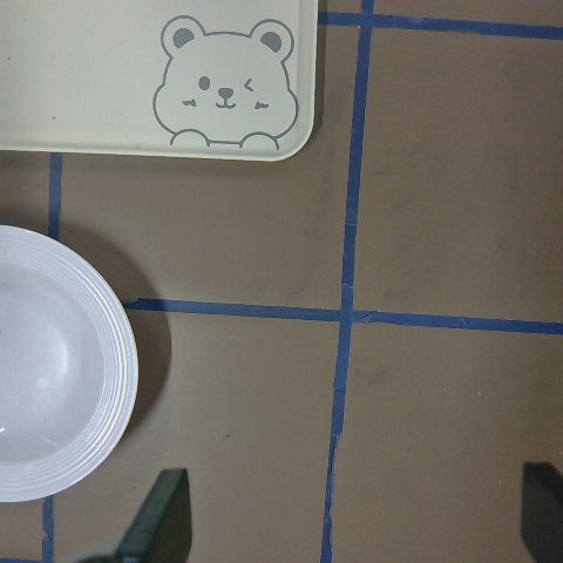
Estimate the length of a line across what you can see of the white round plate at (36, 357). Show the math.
Actual size ≈ 21.6 cm
Opposite edges: (35, 233), (35, 497)
Size in the image = 497 - 233 = 264 px
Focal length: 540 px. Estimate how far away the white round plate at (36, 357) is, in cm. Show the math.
Depth = focal length * actual size / size in the image = 540 * 21.6 / 264 = 44.2 cm
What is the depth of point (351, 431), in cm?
46.4
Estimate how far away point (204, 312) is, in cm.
45.3
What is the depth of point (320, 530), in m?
0.473
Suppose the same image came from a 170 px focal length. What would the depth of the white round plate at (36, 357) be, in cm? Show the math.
Depth = focal length * actual size / size in the image = 170 * 21.6 / 264 = 13.9 cm
